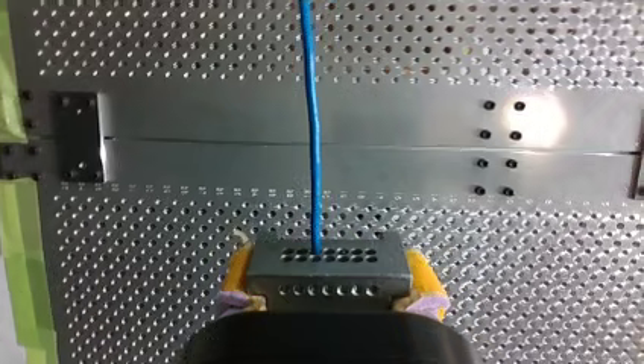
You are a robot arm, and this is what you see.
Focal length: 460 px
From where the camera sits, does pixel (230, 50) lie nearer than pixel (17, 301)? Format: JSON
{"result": true}
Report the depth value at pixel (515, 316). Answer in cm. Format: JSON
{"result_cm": 52.6}
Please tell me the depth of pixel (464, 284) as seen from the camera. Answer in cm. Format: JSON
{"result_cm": 52.1}
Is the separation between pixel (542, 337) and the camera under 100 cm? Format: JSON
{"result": true}
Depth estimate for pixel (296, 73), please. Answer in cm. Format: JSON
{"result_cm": 47.9}
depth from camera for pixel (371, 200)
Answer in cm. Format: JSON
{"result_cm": 50.6}
